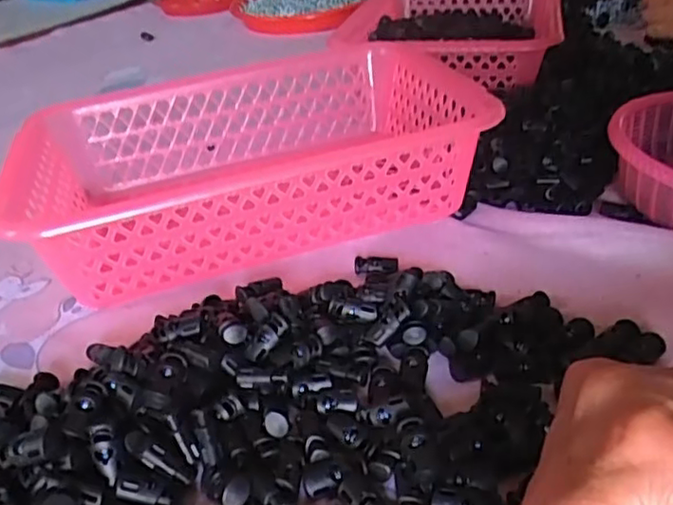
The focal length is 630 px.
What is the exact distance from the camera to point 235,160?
1.716 feet

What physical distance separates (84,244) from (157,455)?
0.14 meters

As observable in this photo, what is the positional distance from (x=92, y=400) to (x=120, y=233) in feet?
0.34

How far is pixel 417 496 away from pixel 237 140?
1.129ft

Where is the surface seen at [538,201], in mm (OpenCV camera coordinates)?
(139, -35, 437)

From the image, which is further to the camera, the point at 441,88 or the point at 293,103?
the point at 293,103

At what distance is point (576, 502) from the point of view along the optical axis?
165 millimetres

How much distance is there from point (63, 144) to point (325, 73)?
0.695 feet

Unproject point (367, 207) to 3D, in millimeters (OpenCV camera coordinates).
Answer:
(19, -28, 392)

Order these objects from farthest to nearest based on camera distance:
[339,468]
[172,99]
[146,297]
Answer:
[172,99], [146,297], [339,468]

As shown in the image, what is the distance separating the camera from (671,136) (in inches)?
18.62

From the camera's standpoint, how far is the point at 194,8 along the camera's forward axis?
1.07 m

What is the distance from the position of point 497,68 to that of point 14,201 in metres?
0.41

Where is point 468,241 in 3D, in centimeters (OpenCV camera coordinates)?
(8.6, -0.7, 41.5)

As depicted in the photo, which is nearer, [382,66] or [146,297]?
[146,297]

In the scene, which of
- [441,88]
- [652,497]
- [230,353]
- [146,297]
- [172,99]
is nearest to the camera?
[652,497]

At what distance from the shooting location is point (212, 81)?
0.50 m

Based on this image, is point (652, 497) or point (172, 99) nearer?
point (652, 497)

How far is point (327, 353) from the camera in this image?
0.33 metres

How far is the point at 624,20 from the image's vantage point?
2.622 ft

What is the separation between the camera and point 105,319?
379 millimetres

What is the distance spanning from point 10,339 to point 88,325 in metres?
0.04

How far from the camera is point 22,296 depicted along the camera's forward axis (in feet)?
1.32
